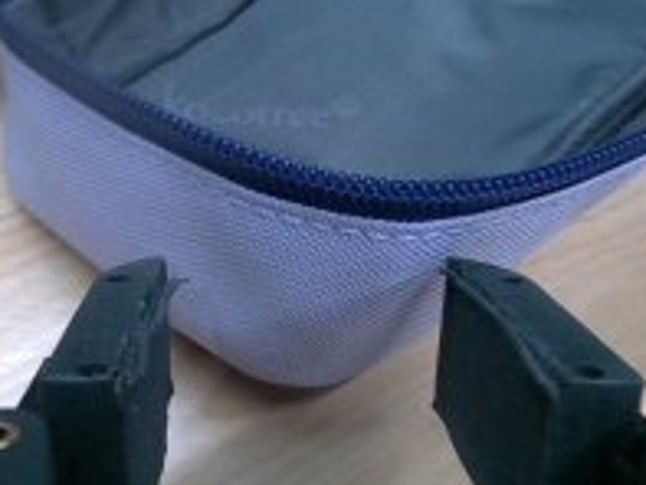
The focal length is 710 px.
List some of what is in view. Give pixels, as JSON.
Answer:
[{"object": "open pencil case", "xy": [313, 276]}]

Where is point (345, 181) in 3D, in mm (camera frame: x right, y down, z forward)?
(2, -7, 87)

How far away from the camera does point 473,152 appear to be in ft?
0.537

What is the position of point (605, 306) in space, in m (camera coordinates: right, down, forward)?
(0.055, 0.013, 0.149)

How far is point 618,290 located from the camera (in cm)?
15.2

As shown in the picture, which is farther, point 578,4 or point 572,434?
point 578,4

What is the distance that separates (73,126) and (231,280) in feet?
0.112

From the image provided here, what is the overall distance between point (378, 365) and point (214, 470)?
0.036 meters

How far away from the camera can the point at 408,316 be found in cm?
10.8

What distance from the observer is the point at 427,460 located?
123mm

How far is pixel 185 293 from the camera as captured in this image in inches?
4.06

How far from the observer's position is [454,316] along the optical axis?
94mm

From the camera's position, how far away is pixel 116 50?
16.8cm

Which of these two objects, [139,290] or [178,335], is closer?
[139,290]

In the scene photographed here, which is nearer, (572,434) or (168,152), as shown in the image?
(572,434)

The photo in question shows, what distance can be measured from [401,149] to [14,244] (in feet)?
0.281

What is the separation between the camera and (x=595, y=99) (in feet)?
0.595

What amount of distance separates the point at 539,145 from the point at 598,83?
0.029 m
